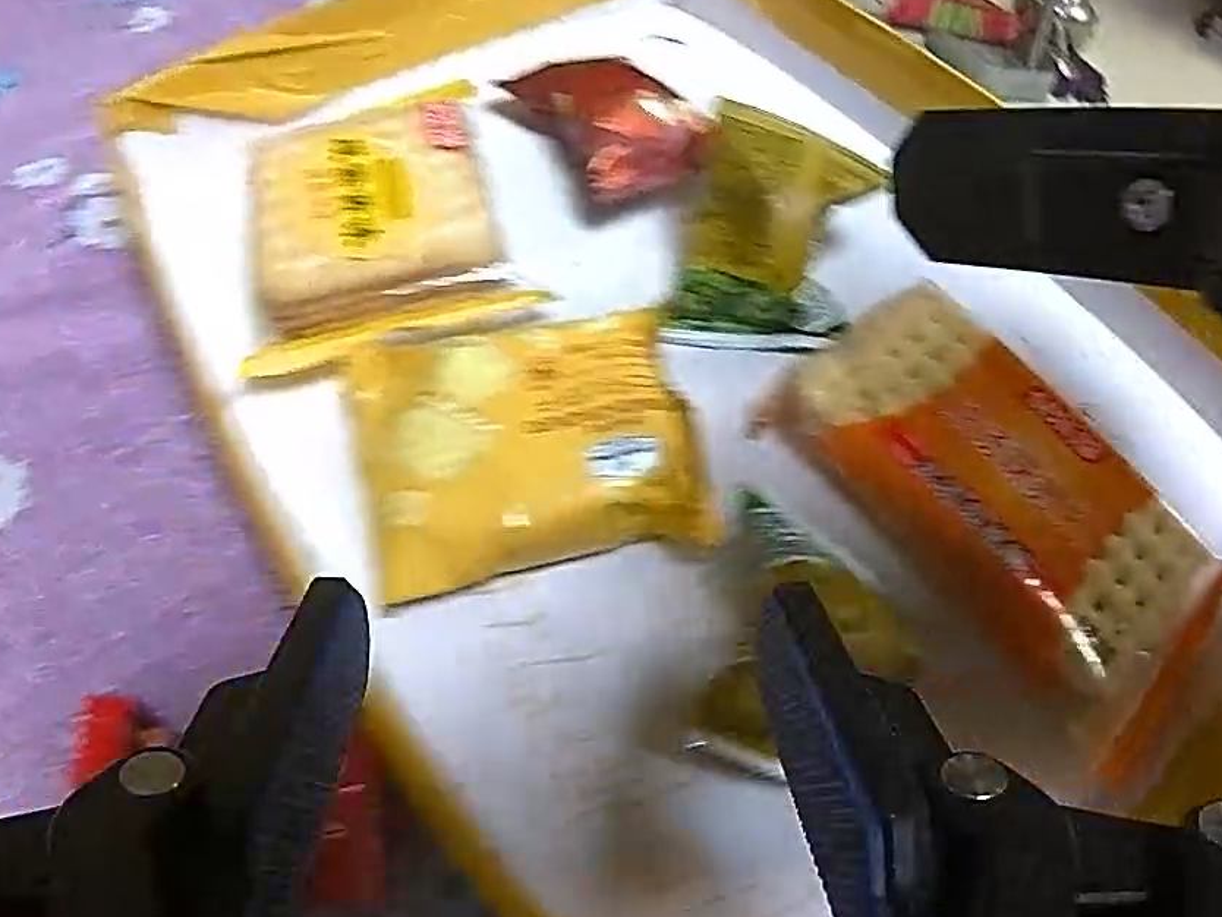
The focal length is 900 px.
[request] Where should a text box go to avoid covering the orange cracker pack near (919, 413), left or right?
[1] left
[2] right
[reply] 1
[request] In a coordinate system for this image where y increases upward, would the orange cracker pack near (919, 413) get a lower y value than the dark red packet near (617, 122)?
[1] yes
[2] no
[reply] 1
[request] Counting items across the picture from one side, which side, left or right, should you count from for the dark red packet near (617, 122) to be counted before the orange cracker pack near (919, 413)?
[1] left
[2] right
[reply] 1
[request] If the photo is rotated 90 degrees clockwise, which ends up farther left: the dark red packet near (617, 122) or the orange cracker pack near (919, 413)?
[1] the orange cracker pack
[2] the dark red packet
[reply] 1
